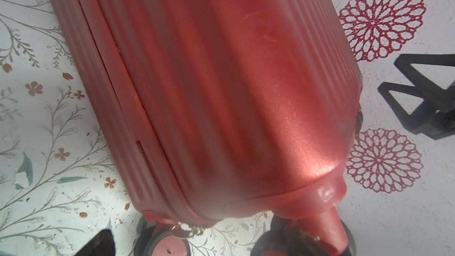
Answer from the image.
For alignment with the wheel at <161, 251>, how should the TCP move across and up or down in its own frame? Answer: Aligning the claw with the wheel at <161, 251> in the gripper's own frame takes 0.049 metres left and 0.125 metres down.
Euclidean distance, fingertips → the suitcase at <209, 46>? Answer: Distance from the claw tips to the suitcase at <209, 46> is estimated at 0.092 metres.
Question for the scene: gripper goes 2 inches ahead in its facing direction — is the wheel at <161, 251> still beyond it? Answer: yes
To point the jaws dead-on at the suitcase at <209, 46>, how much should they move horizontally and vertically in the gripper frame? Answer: Aligning the claw with the suitcase at <209, 46> in gripper coordinates takes 0.001 metres right and 0.075 metres up.
